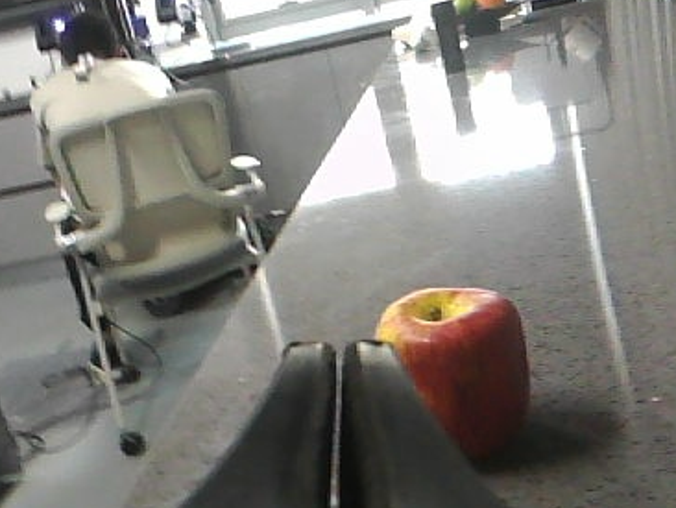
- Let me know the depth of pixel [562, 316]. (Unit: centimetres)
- Its depth is about 52.1 cm.
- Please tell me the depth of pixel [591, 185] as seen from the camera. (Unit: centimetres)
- That's 76.1 cm.
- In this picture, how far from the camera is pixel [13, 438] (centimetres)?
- It's roughly 252.6 cm from the lens.
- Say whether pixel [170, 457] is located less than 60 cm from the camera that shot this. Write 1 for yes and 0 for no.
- 1
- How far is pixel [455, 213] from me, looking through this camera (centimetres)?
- It's 78.0 cm away.
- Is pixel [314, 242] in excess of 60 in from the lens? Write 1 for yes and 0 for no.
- 0
